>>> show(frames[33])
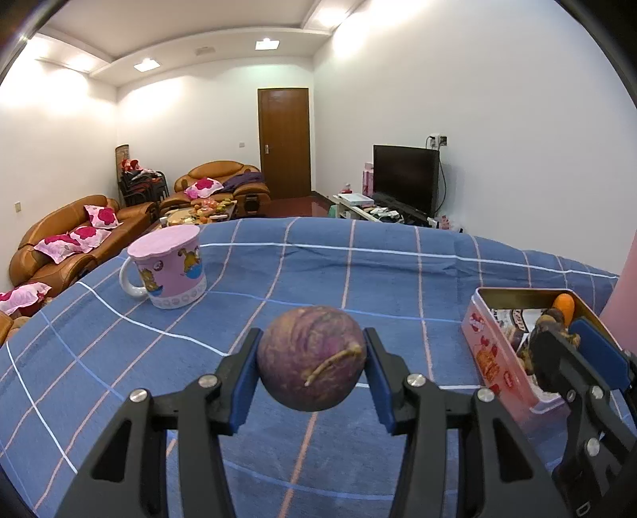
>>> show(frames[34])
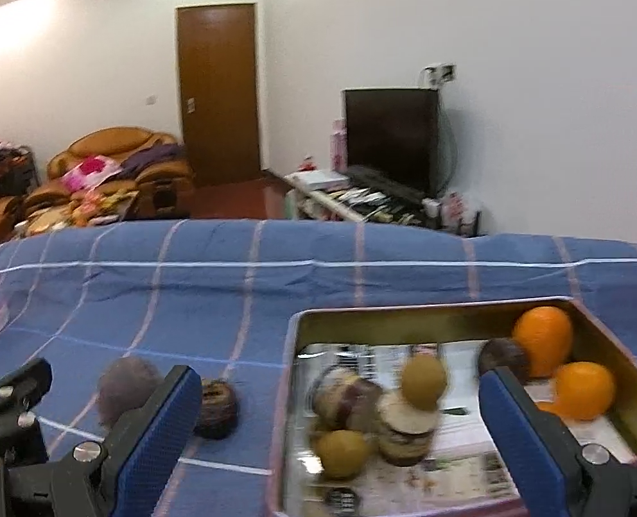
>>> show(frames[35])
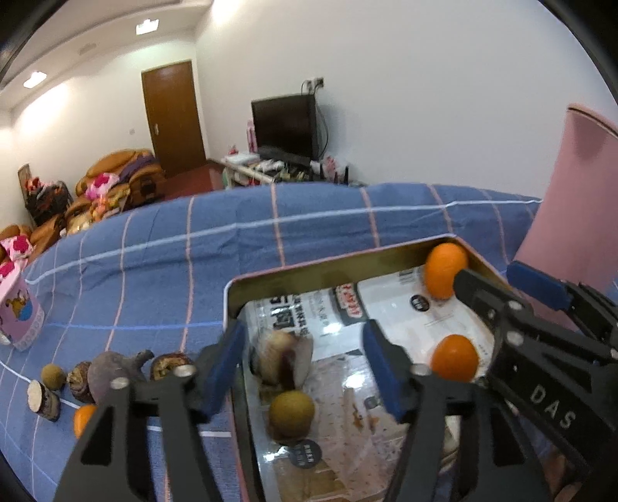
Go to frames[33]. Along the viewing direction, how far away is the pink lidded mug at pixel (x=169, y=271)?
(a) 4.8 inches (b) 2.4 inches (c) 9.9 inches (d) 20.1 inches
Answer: c
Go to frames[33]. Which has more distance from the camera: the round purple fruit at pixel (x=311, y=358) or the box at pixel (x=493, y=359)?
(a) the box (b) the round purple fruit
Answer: a
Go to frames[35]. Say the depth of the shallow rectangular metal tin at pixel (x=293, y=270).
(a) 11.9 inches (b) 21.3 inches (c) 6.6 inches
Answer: c
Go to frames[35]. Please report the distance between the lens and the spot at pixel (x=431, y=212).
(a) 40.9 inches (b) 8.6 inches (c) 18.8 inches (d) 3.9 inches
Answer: b
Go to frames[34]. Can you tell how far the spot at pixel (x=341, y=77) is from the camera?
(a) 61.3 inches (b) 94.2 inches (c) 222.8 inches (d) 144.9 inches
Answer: b
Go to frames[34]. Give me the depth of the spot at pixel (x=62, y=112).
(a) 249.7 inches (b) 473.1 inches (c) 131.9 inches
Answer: c
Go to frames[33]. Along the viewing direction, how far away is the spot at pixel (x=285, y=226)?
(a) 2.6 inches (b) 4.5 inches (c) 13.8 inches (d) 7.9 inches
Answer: c
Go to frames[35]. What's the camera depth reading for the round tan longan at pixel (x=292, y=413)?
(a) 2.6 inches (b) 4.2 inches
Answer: b
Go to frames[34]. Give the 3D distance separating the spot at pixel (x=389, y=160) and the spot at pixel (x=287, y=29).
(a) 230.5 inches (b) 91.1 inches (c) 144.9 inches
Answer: b
